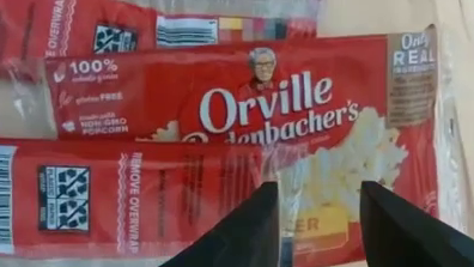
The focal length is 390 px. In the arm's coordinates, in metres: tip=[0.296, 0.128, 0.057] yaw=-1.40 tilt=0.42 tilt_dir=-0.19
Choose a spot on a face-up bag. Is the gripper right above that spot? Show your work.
Face-up bag: at (255, 139)
Spot straight below the gripper: (298, 178)
Gap right in the picture ~ -0.017 m
Gap up in the picture ~ 0.016 m
Picture right, in the arm's axes = (cos(yaw), sin(yaw)) = (cos(-1.40), sin(-1.40)) = (0.170, -0.985)
Picture up, in the arm's axes = (-sin(yaw), cos(yaw)) = (0.985, 0.170)
Move = gap right * picture right + gap up * picture up = -0.017 * (0.170, -0.985) + 0.016 * (0.985, 0.170) = (0.013, 0.019) m
Target = tip + move = (0.296, 0.128) + (0.013, 0.019) = (0.309, 0.147) m
Length of the move = sqrt(0.013**2 + 0.019**2) = 0.023 m
Lined up (within 0.02 m)? 0.023 >= 0.02, so no
